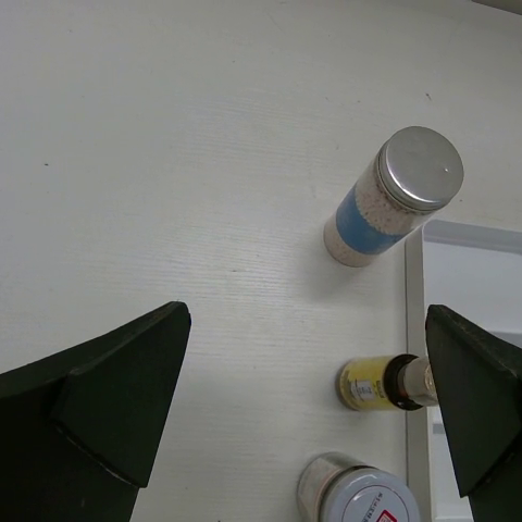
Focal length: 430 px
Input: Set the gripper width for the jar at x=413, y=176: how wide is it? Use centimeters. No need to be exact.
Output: 5 centimetres
